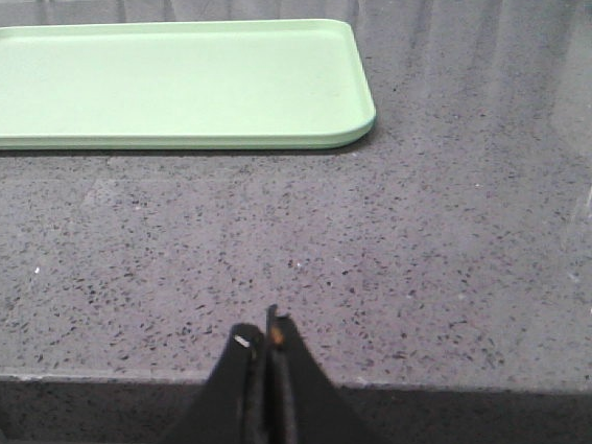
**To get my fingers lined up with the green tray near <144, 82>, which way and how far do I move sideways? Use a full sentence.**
The lateral move that lines the hand up with the green tray near <144, 82> is 9.3 centimeters left.

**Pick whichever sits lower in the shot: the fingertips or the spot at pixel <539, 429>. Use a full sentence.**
In the shot, the spot at pixel <539, 429> appears lower than the fingertips.

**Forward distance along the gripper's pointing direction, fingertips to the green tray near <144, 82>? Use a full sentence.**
Along the tool axis, the green tray near <144, 82> sits beyond the tool tip by 32.4 centimeters.

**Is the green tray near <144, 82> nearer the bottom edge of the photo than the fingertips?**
No.

